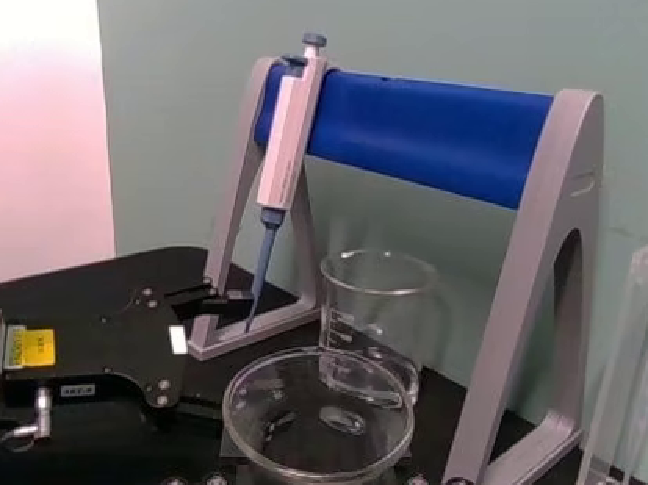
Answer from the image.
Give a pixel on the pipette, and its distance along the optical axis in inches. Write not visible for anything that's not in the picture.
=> (285, 155), 18.8 in
